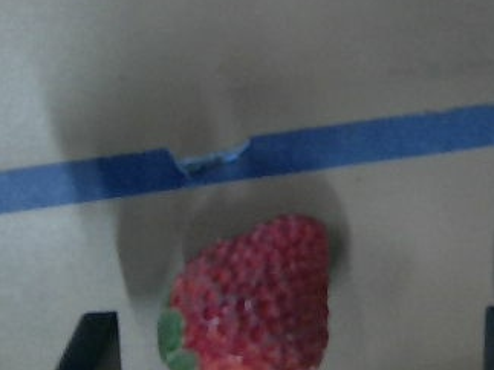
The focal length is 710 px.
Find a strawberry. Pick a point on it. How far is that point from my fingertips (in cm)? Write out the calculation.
Where the fingertips would meet: pixel (299, 336), depth ≈ 16.0 cm
Strawberry: pixel (245, 318), depth ≈ 12.9 cm
Forward = object depth - fingertip depth = 12.9 - 16.0 = -3.1 cm
Right of the fingertips ≈ -1.2 cm
Down from the fingertips ≈ -1.5 cm
Distance = √(forward² + right² + down²) = √((-3.1)² + (-1.2)² + (-1.5)²) = 3.6 cm
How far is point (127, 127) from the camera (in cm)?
14.2
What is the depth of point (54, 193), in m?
0.147
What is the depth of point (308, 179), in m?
0.148
